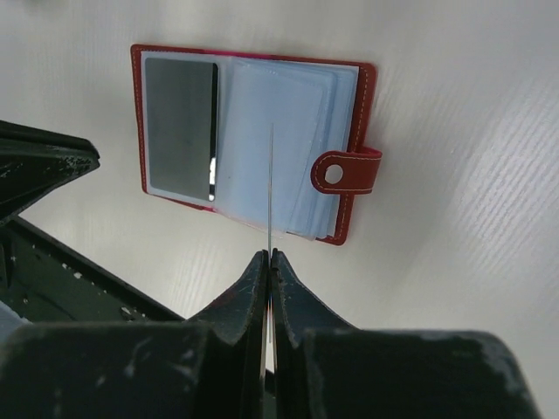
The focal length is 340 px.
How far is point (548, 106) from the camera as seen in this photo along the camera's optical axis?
15.0 centimetres

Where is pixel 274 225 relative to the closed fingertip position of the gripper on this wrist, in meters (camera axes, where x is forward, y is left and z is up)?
(0.065, -0.001, 0.012)

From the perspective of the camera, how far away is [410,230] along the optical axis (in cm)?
19.2

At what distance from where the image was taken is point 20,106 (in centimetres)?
28.7

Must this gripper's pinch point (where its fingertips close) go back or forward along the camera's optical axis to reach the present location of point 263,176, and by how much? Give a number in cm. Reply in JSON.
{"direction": "forward", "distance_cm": 5.7}

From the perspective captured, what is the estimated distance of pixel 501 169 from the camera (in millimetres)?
165

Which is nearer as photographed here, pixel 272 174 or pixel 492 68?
pixel 492 68

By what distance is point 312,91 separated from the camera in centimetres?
18.0

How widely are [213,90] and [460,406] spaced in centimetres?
20.1

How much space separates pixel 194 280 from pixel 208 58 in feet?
0.545

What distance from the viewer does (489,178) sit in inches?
6.61

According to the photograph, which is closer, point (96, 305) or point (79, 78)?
point (79, 78)

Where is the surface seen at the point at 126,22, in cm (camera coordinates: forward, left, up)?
(21.9, 9.9, 12.3)

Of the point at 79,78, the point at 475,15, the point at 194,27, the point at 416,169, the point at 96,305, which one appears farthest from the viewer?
the point at 96,305

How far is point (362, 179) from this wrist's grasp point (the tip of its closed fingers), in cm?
6.2

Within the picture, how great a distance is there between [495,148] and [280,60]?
0.118m

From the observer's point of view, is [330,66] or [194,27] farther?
[194,27]

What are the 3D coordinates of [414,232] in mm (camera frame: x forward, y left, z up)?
(192, -76, -11)

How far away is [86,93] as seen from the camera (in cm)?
25.3

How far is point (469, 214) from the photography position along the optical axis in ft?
0.581

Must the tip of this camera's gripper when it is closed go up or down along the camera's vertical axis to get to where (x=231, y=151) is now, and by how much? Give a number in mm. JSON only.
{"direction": "up", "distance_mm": 57}

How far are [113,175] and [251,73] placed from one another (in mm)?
150

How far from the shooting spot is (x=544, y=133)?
153 millimetres

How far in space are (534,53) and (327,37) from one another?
0.093 m

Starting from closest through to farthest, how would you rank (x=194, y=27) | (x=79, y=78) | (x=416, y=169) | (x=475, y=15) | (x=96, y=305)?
(x=475, y=15)
(x=416, y=169)
(x=194, y=27)
(x=79, y=78)
(x=96, y=305)

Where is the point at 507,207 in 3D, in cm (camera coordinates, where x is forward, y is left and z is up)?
(16.9, -11.4, 0.3)

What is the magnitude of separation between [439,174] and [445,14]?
7.4 cm
